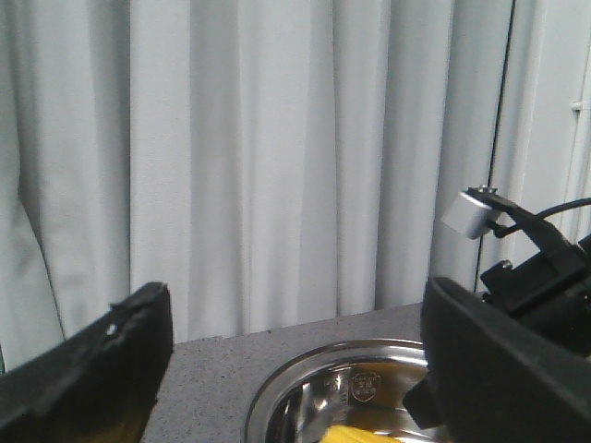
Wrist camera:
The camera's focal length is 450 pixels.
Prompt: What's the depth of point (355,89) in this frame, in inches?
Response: 27.1 in

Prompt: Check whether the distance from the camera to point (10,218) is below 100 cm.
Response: yes

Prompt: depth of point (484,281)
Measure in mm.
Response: 301 mm

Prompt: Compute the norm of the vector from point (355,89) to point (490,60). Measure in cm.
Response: 25.7 cm

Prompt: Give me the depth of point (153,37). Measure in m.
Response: 0.553 m

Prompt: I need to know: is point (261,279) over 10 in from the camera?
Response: yes

